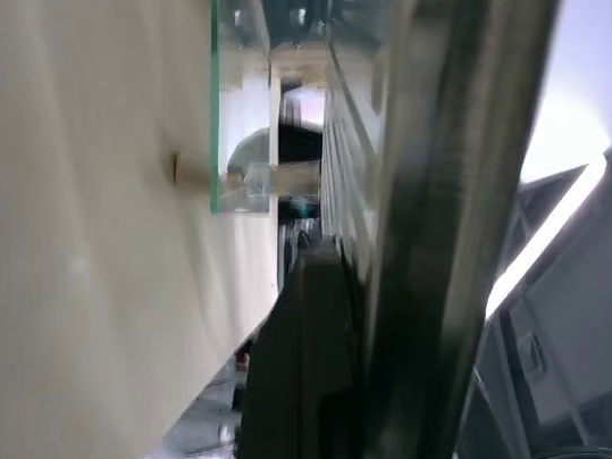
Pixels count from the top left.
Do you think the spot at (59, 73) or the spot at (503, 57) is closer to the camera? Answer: The spot at (503, 57).
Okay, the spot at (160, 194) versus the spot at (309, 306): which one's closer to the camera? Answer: The spot at (309, 306).
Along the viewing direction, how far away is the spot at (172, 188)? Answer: About 20.6 cm.
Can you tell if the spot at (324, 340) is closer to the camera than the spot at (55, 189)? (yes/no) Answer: Yes.
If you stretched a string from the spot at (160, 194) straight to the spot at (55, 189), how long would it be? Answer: About 6.9 cm.
